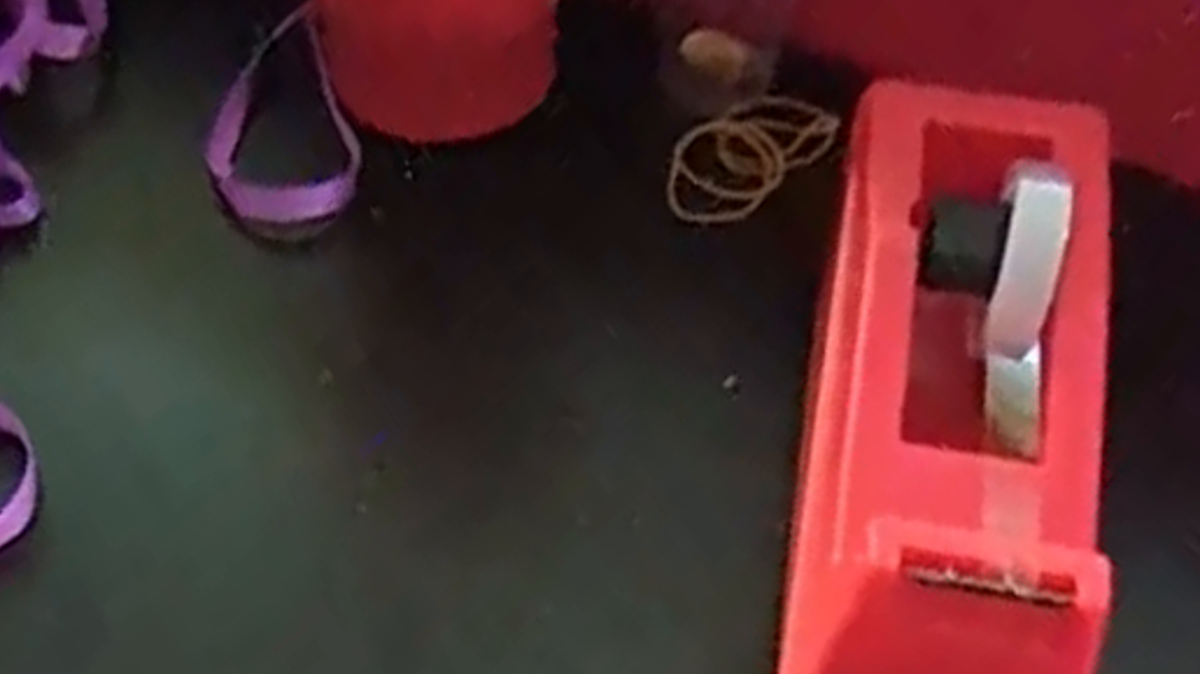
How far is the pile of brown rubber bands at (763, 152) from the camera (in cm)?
46.2
